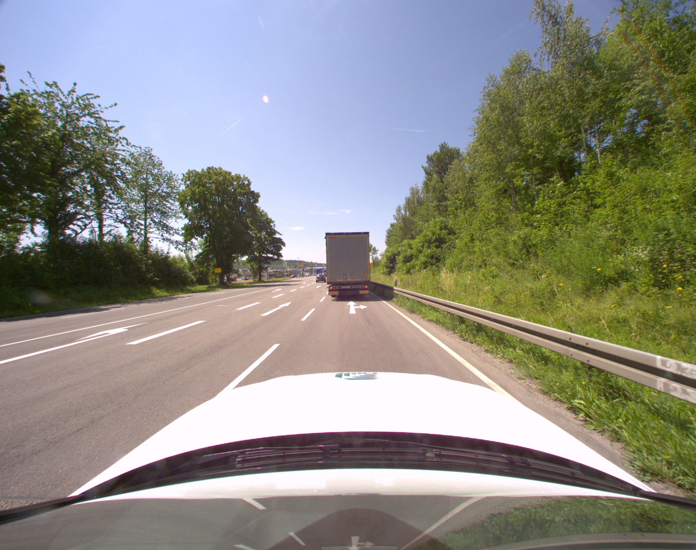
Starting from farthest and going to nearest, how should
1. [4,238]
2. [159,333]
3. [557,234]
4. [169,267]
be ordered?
[169,267], [4,238], [557,234], [159,333]

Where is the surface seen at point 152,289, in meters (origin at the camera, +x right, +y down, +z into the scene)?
(-20.37, 1.58, 26.43)

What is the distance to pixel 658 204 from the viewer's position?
23.6 feet

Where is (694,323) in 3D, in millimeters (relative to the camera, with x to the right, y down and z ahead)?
(5857, 844, 4465)

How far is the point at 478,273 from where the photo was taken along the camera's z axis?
14.4m

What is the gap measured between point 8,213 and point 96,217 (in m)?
4.99

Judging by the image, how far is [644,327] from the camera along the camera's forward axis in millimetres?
4884

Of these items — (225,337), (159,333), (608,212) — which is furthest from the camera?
(608,212)

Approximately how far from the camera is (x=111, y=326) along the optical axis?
8.45m

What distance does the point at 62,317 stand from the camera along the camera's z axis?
36.8 feet

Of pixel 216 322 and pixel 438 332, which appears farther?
pixel 216 322

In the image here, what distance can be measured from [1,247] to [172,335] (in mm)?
18694

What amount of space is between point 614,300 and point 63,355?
11903 mm

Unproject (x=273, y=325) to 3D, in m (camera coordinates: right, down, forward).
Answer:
(-2.41, 1.58, 7.96)

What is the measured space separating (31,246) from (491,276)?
31056 mm

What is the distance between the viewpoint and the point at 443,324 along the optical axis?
23.6ft

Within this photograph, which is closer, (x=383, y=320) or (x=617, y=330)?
(x=617, y=330)

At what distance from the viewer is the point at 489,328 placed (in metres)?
5.60

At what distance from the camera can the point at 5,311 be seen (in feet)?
46.5

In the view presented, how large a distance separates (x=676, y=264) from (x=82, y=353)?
1305 cm

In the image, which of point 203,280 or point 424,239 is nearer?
point 424,239

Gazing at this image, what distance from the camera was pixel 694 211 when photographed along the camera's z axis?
19.0ft

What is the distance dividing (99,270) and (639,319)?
30618mm
